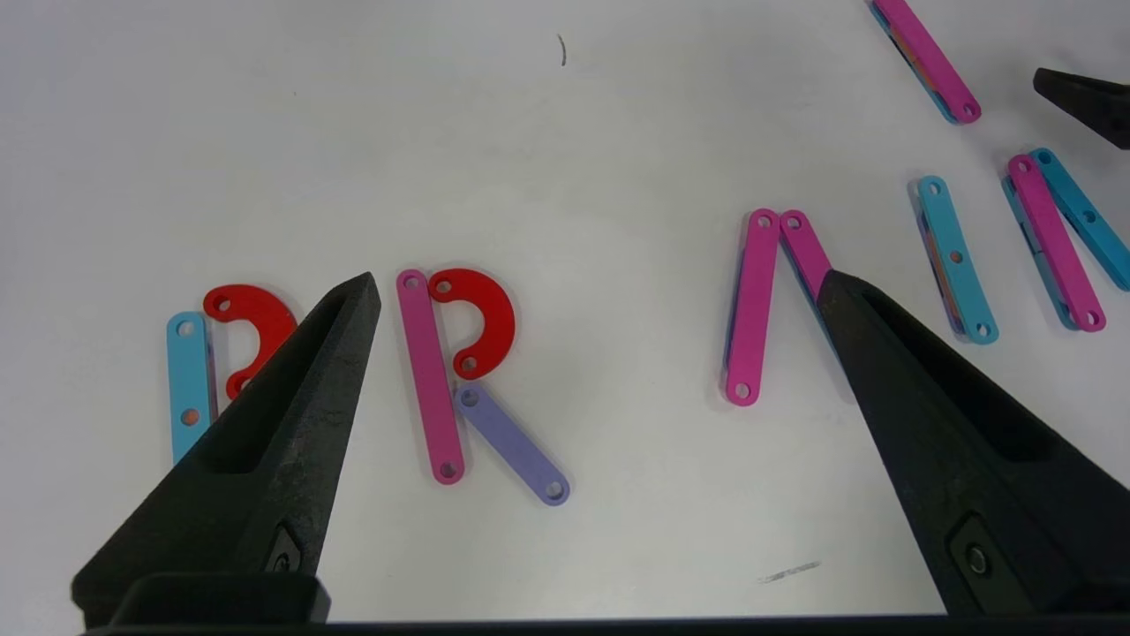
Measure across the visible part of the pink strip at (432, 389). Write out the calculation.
Real span ≈ 13.1 cm
Opposite edges: (409, 269), (450, 483)
Span in the image = √((450 - 409)² + (483 - 269)²) = 218 px
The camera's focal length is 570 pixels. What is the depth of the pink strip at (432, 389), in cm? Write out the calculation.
Depth = focal length · real span / span in the image = 570 · 13.1 / 218 = 34.3 cm
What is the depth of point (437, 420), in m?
0.326
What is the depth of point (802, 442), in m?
0.346
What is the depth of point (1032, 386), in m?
0.369
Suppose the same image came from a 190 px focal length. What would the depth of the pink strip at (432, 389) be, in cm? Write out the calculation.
Depth = focal length · real span / span in the image = 190 · 13.1 / 218 = 11.4 cm
